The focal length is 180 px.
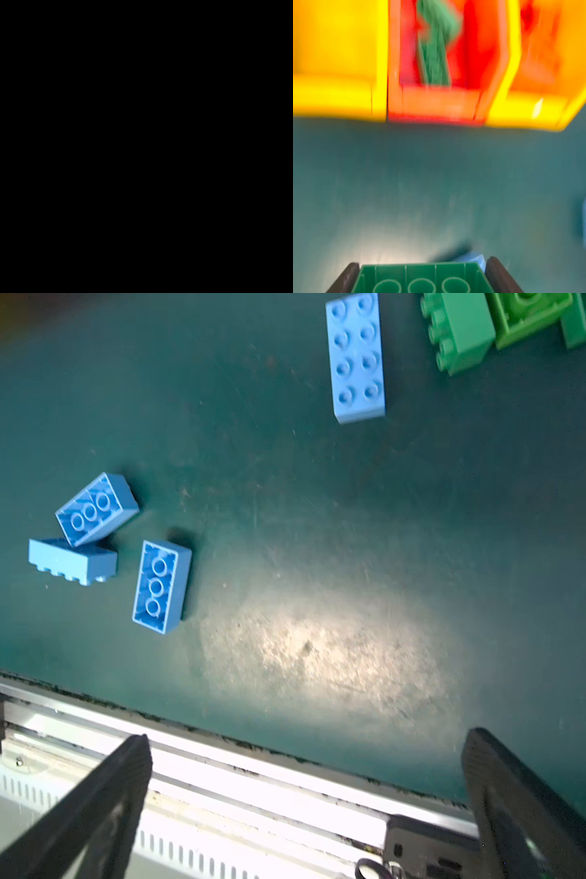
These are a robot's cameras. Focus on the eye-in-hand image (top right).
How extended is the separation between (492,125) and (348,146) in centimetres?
19.7

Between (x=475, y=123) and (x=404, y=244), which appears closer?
(x=404, y=244)

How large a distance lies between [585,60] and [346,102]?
0.276 m

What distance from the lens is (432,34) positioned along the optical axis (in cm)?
24.6

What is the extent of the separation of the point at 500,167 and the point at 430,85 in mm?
143

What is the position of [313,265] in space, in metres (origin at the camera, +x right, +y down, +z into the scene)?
(-0.144, 0.126, 0.185)

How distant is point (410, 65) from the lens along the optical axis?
244 mm

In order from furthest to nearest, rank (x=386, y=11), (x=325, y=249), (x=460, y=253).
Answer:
1. (x=460, y=253)
2. (x=325, y=249)
3. (x=386, y=11)

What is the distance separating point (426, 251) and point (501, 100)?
193 mm

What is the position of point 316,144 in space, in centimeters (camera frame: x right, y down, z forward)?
(-14.7, -0.2, 20.2)

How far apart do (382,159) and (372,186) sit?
34 millimetres

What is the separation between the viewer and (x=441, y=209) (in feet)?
0.772

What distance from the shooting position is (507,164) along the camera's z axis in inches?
10.66

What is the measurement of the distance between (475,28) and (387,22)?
0.415 feet

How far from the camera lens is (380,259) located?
8.11 inches

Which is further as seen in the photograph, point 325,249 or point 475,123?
point 475,123

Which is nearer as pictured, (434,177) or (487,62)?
(487,62)

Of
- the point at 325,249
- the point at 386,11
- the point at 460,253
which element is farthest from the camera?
the point at 460,253

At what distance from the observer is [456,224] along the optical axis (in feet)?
0.783

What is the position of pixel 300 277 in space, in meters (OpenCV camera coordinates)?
(-0.156, 0.137, 0.180)

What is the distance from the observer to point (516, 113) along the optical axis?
236 millimetres

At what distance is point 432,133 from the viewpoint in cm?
24.4

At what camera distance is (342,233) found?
0.649 feet
